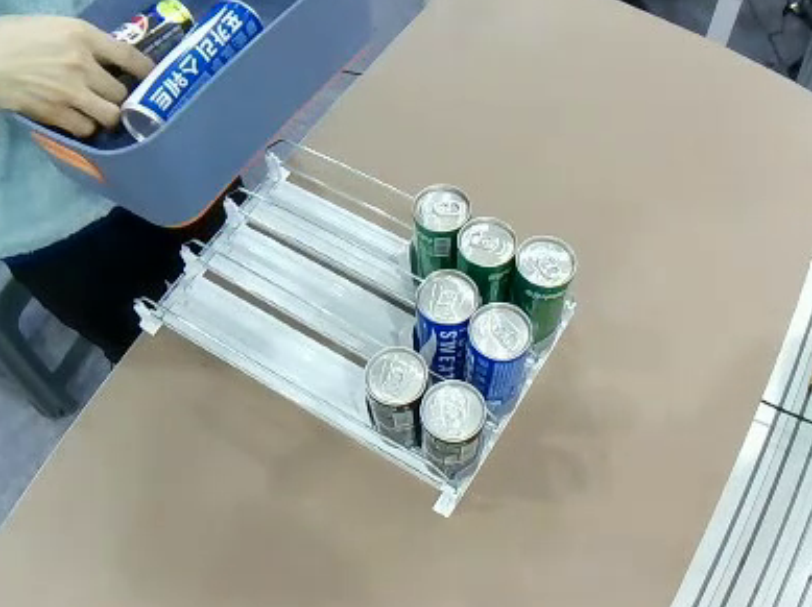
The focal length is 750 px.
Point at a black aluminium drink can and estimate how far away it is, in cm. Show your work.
Location: (395, 370)
Endpoints: (368, 396), (420, 396)
Size in pixels = 420 − 368 = 52 px
True size ≈ 4.2 cm
Depth = focal length × true size ÷ size in pixels = 750 × 4.2 ÷ 52 = 60.6 cm
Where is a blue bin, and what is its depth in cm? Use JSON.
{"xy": [151, 180], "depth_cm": 51.6}
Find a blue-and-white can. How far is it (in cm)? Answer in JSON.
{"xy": [224, 34], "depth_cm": 56.1}
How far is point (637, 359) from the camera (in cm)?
73.6
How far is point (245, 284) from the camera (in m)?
0.774
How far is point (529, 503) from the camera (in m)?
0.687
